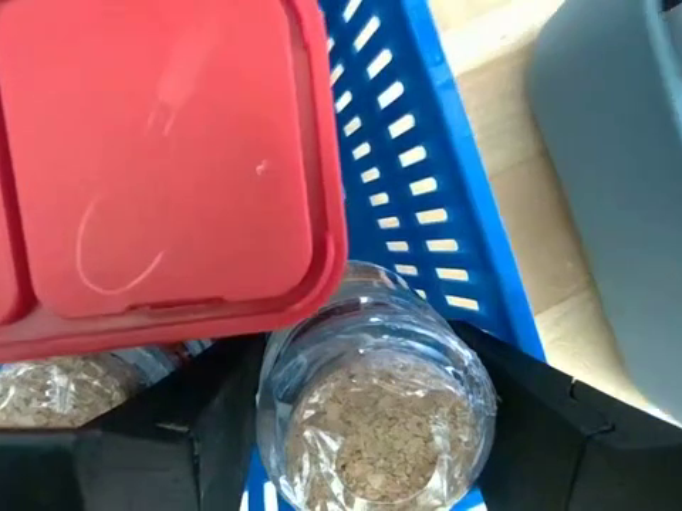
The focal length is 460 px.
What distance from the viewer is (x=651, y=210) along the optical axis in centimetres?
10.8

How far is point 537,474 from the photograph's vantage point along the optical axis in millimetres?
69

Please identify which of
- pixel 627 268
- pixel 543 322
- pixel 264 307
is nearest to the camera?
pixel 264 307

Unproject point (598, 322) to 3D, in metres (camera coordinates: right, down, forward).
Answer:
(0.085, 0.022, 0.157)

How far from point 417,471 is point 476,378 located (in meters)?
0.018

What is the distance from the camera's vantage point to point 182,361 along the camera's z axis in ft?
0.266

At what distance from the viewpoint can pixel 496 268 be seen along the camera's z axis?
9.7 centimetres

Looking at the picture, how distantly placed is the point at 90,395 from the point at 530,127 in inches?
5.59

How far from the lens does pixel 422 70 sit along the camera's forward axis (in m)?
0.092

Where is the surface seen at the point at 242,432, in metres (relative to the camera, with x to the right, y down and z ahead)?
(-0.017, 0.031, 0.079)

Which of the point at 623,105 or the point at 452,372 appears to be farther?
the point at 623,105

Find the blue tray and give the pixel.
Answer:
(421, 186)

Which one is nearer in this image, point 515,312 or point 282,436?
point 282,436

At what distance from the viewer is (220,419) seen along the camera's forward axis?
2.67 inches

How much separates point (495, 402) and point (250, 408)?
0.141 ft

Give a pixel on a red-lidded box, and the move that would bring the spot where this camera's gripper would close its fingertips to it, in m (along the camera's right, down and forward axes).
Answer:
[95, 171], offset (-0.032, -0.030, -0.057)

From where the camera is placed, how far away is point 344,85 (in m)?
0.122

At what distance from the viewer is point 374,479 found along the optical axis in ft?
0.225
